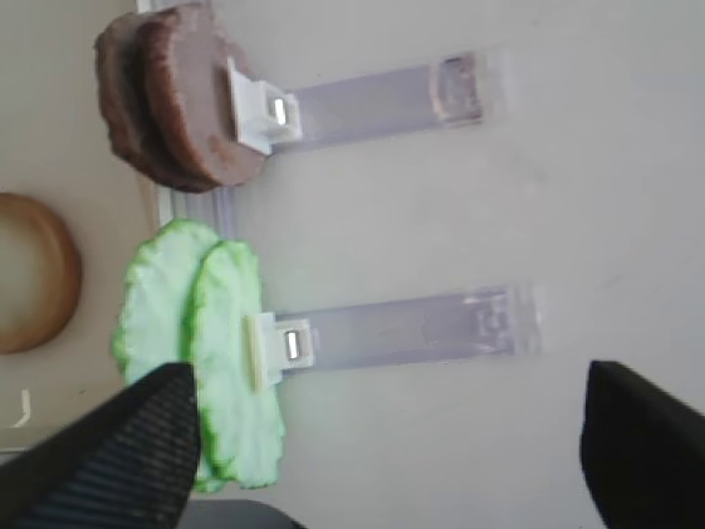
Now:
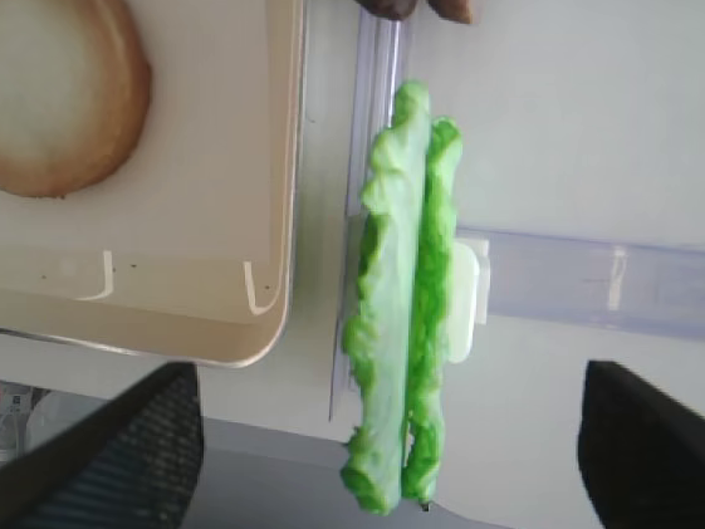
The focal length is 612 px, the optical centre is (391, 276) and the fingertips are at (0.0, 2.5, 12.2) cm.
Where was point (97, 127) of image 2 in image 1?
[46, 298]
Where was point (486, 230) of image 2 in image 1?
[309, 312]
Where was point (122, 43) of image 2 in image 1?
[57, 242]
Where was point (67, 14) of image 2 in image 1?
[23, 231]
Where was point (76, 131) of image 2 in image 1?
[32, 303]
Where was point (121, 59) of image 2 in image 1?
[57, 252]
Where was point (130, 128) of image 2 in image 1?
[68, 295]
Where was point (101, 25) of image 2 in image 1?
[43, 234]
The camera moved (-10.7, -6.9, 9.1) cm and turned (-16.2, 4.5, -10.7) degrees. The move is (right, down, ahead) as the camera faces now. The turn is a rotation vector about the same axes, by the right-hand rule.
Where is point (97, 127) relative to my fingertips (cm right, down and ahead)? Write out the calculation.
Match in image 1: (46, 298)
Lens distortion: small
Without the rotation = (46, 298) rotated by (16.2, -4.5, 10.7) degrees = (-20, 42)
Parallax in x = -20 − 97 = -117 px
Pixels from centre = -20 − 391 = -411 px
Depth = (focal length × move right − pixels from centre × move ahead) / parallax = (612 × (-10.7) − (-411) × 9.1) / (-117) = (-6548.4 − (-3740.1)) / (-117) = -2808.3 / (-117) = 24.0 cm
Right of the camera = (x − centre x) × depth / focal length = (97 − 391) × 24.0 / 612 = -11.5 cm
Down from the camera = (y − centre y) × depth / focal length = (127 − 276) × 24.0 / 612 = -5.8 cm
From the fingertips = (right, down, depth) − fingertips = (-11.5, -5.8, 24.0) − (0.0, 2.5, 12.2) = (-11.5, -8.3, 11.8) cm
Between the fingers? no
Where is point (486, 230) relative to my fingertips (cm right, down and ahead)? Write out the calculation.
Match in image 1: (309, 312)
Lens distortion: small
Without the rotation = (309, 312) rotated by (16.2, -4.5, 10.7) degrees = (268, 115)
Parallax in x = 268 − 486 = -218 px
Pixels from centre = 268 − 391 = -123 px
Depth = (focal length × move right − pixels from centre × move ahead) / parallax = (612 × (-10.7) − (-123) × 9.1) / (-218) = (-6548.4 − (-1119.3)) / (-218) = -5429.1 / (-218) = 24.9 cm
Right of the camera = (x − centre x) × depth / focal length = (486 − 391) × 24.9 / 612 = 3.9 cm
Down from the camera = (y − centre y) × depth / focal length = (230 − 276) × 24.9 / 612 = -1.9 cm
From the fingertips = (right, down, depth) − fingertips = (3.9, -1.9, 24.9) − (0.0, 2.5, 12.2) = (3.9, -4.4, 12.7) cm
Between the fingers? no
